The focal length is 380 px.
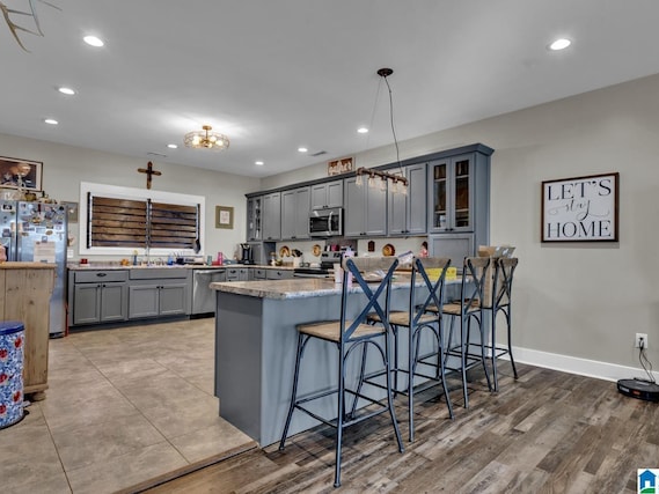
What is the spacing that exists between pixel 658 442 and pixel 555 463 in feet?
2.56

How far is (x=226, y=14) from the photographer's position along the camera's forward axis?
256 cm

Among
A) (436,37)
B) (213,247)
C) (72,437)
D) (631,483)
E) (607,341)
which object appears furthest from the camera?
(213,247)

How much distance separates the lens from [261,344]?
212 centimetres

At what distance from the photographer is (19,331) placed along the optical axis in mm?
2396

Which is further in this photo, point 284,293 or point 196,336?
point 196,336

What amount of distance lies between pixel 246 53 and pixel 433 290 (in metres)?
2.33

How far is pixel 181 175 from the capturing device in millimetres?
6704

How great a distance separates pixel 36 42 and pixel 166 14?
3.90 ft

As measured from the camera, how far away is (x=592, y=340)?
352 cm

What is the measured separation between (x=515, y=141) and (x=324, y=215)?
9.51ft

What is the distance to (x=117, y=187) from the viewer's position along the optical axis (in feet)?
19.7

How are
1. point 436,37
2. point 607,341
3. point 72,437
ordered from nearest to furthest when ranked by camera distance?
point 72,437 → point 436,37 → point 607,341

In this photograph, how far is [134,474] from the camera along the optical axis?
1822mm

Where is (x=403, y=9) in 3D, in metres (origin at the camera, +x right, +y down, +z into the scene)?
(0.48, -1.53, 2.45)

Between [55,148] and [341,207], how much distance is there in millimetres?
4167

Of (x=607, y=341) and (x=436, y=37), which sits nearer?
(x=436, y=37)

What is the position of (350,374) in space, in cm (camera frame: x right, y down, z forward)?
(14, 87, 260)

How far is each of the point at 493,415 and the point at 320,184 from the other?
14.3ft

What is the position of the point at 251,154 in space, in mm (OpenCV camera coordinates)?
(-1220, -1460, 6037)

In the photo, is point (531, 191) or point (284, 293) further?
point (531, 191)

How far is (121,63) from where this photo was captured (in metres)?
3.20

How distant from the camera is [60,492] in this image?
1.69m
